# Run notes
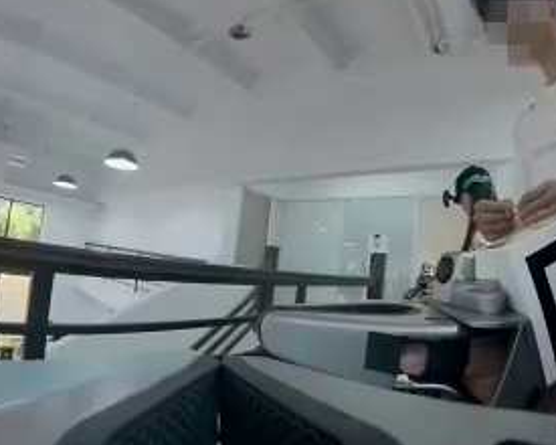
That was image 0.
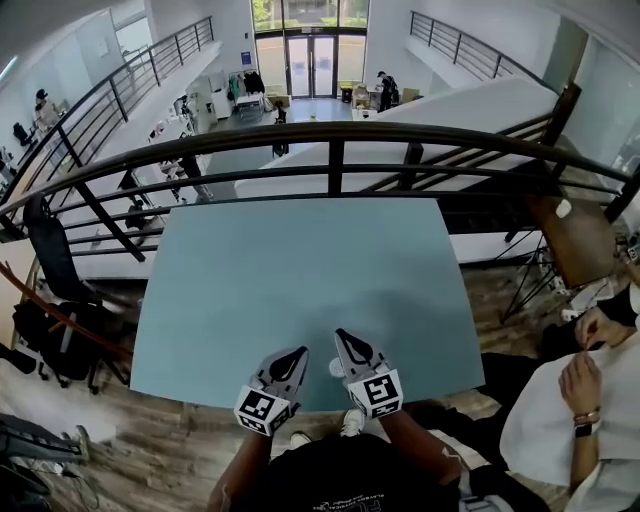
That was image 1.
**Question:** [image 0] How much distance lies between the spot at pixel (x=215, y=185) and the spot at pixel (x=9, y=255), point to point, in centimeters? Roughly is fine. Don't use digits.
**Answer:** four hundred twenty-four centimetres

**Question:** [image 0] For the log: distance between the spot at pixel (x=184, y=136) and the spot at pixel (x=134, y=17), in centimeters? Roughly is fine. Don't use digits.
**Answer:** two hundred thirty-eight centimetres

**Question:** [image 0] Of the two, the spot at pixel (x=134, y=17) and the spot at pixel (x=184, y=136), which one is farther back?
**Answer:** the spot at pixel (x=184, y=136)

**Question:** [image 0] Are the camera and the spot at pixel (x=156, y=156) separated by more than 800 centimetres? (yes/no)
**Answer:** no

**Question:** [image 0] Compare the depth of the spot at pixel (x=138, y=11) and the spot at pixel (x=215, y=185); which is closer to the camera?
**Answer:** the spot at pixel (x=138, y=11)

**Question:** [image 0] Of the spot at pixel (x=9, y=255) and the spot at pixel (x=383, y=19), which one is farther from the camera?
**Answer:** the spot at pixel (x=383, y=19)

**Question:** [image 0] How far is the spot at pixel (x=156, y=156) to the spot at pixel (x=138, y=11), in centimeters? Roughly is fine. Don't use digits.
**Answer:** three hundred three centimetres

